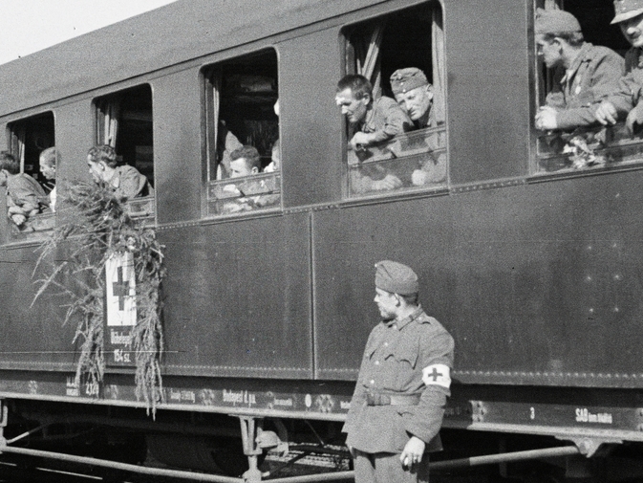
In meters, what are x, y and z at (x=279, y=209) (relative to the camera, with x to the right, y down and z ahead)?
(-0.25, -0.19, 8.16)

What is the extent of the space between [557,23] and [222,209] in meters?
2.90

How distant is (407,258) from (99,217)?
3012 millimetres

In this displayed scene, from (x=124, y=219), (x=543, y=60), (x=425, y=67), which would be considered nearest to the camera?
(x=543, y=60)

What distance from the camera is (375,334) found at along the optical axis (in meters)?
7.04

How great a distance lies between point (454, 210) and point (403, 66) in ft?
3.91

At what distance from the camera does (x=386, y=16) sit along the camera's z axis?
7.55 metres

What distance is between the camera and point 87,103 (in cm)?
994

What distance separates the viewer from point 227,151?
28.7 ft

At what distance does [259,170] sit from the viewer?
8630 millimetres

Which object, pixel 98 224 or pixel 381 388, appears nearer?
pixel 381 388

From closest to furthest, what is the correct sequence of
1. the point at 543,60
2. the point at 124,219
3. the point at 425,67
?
the point at 543,60 → the point at 425,67 → the point at 124,219

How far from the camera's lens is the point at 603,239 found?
624 cm

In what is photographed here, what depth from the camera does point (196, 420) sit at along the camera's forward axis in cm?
965

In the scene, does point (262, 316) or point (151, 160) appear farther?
point (151, 160)

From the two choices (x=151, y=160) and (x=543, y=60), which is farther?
(x=151, y=160)

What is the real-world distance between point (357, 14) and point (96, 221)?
2.82m

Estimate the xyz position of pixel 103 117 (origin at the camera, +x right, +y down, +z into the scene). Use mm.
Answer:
(-1585, -904, 9906)

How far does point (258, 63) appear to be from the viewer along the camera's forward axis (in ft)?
28.5

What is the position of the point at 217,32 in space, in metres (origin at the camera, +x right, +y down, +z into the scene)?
(-0.67, -1.33, 8.72)

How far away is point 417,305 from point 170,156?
9.02 feet

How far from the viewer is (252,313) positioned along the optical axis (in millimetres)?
8304

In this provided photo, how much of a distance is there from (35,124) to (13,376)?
203 centimetres
